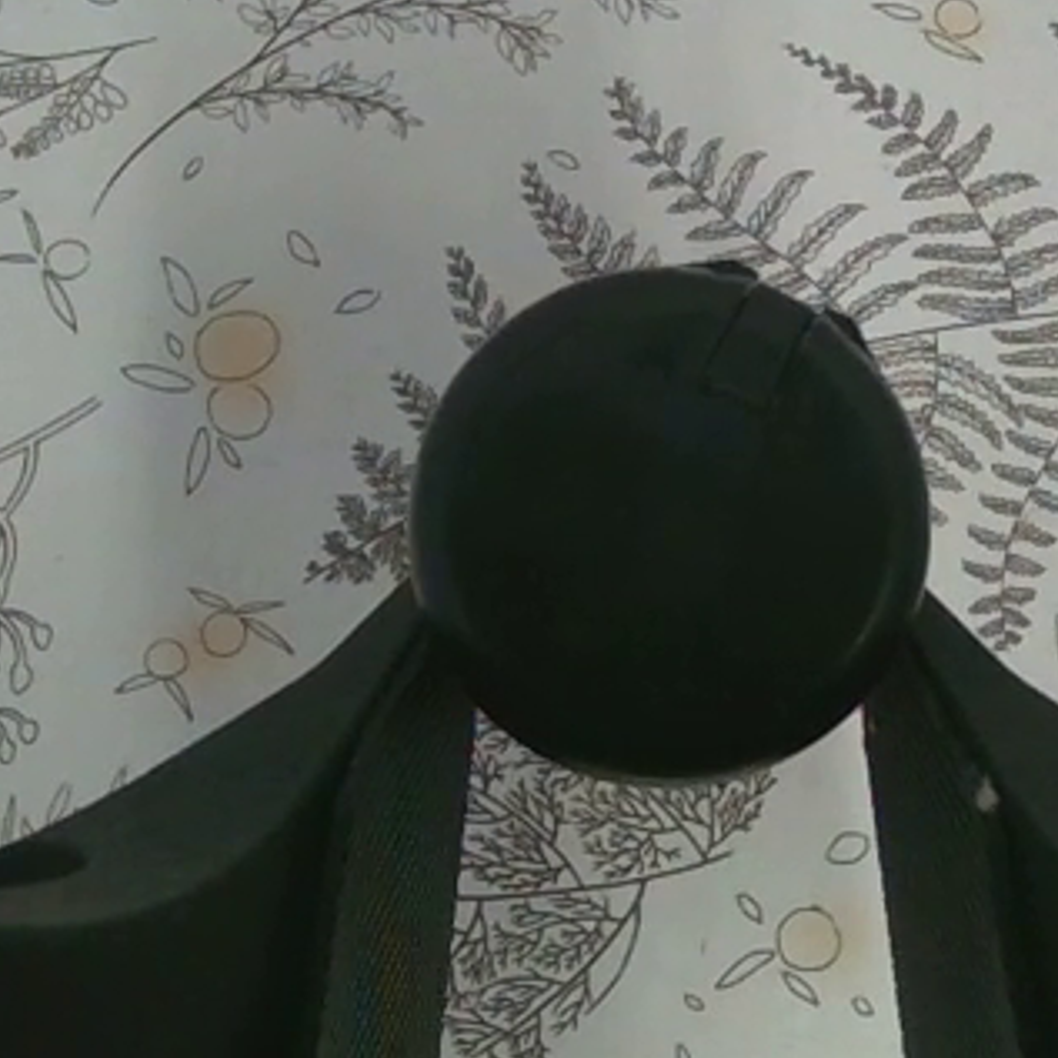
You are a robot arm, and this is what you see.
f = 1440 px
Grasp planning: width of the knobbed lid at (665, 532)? It measures about 3.9 cm.
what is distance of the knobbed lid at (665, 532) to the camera The depth is 10.8 cm.
